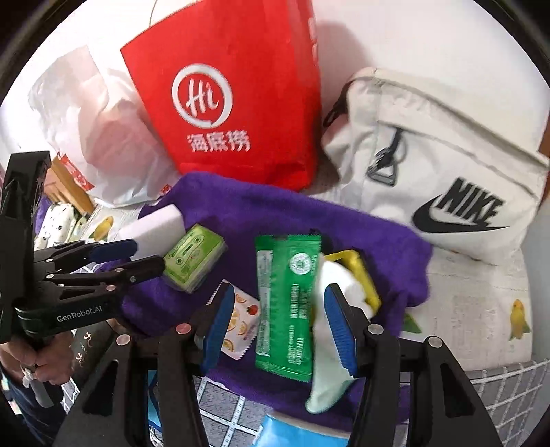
(1) How much further away from here is the purple towel located at (344,223) than the small fruit-print sachet located at (240,323), in centimeters? No need to be exact.
Solution: 4 centimetres
(2) Tell me how much more distant the beige Nike bag located at (439,165) is than the white sock located at (327,385). I need it in centimeters. No need to be exact.
Solution: 5 centimetres
(3) Does the green cassette-print tissue pack located at (194,256) fall at a range of less than 30 centimetres from the camera? (yes/no)
Solution: yes
(4) Depth estimate for the spot at (394,302), please. I need it in centimeters. No need to be exact.
Solution: 17 centimetres
(5) Is the separation between the white foam block located at (154,230) and the camera under 30 centimetres? (yes/no)
Solution: yes
